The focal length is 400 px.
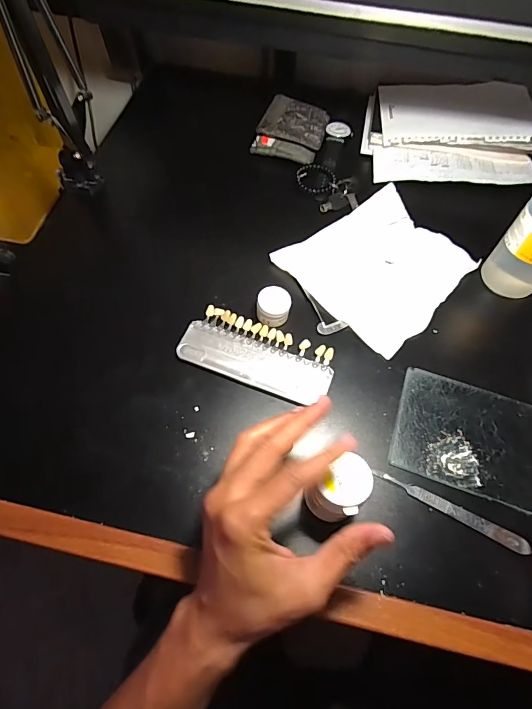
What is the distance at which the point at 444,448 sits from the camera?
35.8 cm

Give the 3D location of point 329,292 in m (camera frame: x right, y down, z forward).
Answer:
(0.069, -0.067, 0.439)

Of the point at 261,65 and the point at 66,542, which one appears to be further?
the point at 261,65

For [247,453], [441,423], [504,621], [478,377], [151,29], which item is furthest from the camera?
[151,29]

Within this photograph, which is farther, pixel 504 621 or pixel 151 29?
pixel 151 29

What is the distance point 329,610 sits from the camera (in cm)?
29.5

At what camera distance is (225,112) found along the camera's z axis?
0.700 metres

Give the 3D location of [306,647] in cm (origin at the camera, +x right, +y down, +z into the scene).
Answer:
(5.1, 37.4, 51.5)

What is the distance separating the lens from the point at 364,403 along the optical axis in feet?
1.254

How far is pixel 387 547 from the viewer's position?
12.62 inches

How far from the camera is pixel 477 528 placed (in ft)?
1.080

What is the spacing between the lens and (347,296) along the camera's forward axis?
0.440 m

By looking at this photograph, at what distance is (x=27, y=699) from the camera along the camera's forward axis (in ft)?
3.007

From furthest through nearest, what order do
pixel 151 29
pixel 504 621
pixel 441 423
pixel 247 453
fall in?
pixel 151 29 > pixel 441 423 > pixel 504 621 > pixel 247 453

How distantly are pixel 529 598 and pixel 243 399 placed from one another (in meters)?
0.273

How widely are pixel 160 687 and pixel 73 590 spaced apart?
0.978 meters

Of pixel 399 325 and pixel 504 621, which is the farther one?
pixel 399 325

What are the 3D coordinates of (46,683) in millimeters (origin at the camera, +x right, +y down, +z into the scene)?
(-512, 767, 942)

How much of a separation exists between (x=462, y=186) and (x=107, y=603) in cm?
120.6

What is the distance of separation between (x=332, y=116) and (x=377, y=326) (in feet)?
1.183

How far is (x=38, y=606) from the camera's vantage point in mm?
1001

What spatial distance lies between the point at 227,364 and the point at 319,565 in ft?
0.650

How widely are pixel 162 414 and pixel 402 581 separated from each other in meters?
0.240
